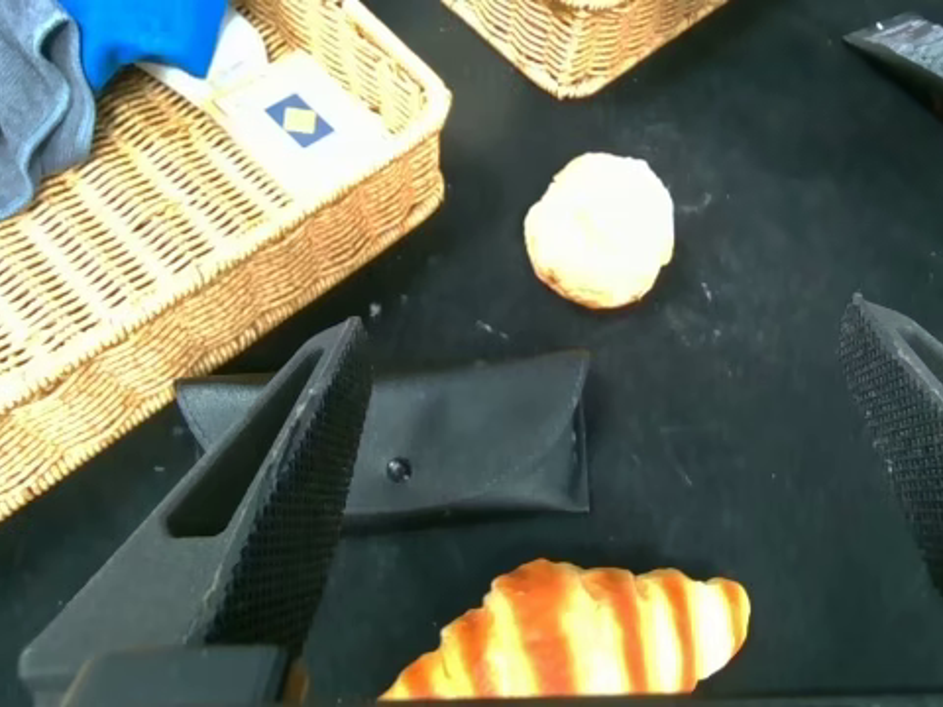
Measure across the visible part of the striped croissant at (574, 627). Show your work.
True span ≈ 12.4 cm
Edge pixels: (443, 630), (747, 624)
Apparent span = sqrt((747 - 443)^2 + (630 - 624)^2) = 304 px
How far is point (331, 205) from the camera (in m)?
0.27
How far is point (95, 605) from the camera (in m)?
0.06
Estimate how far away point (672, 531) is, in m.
0.29
